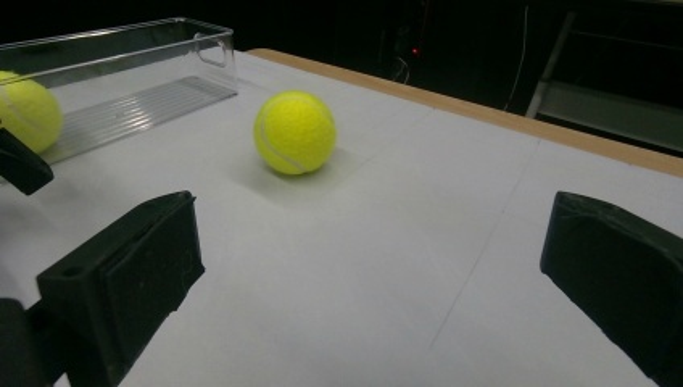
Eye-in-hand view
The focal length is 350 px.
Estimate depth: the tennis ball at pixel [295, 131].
254 mm.
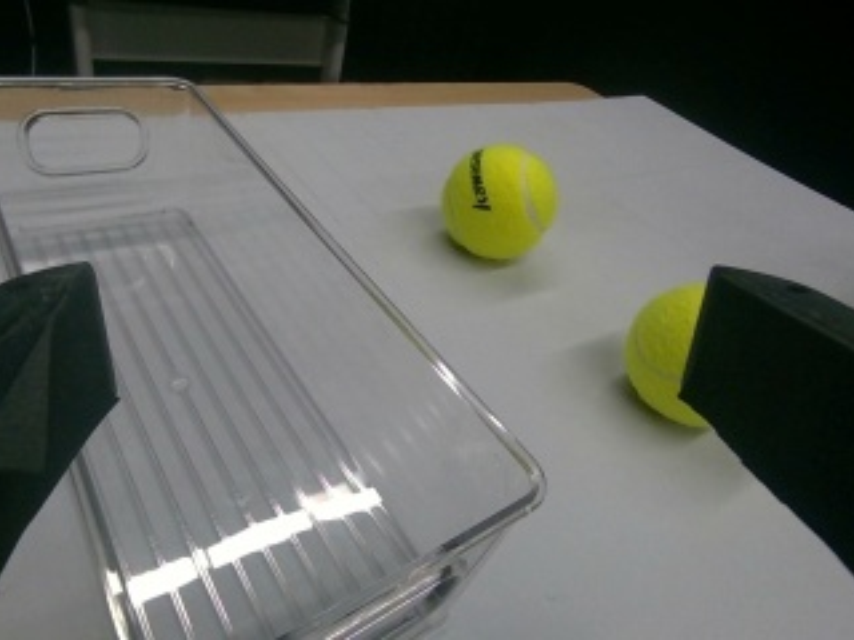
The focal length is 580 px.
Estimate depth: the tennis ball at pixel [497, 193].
318 mm.
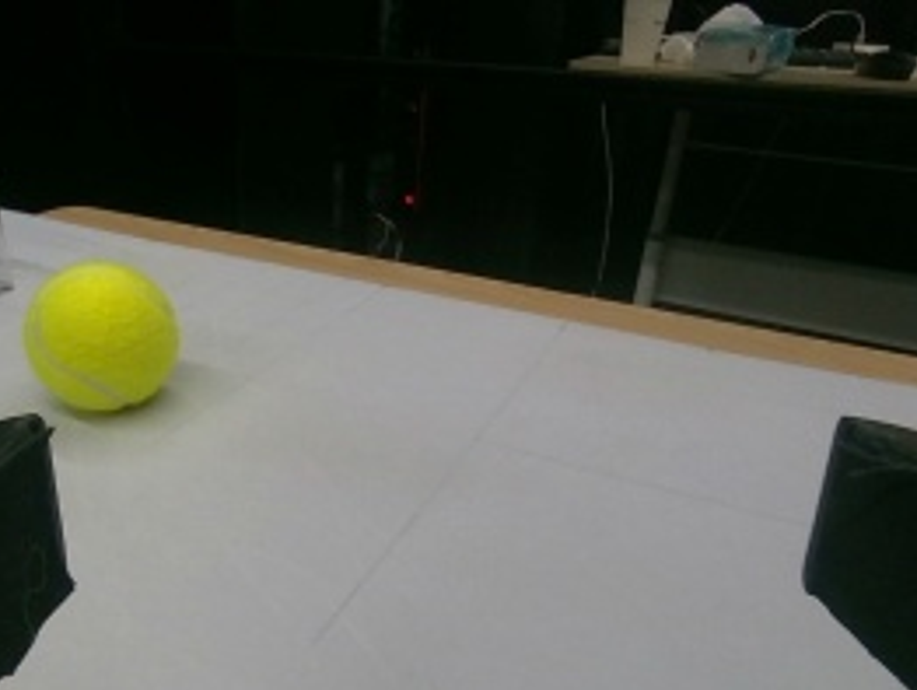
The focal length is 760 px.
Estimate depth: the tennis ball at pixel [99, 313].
312 mm.
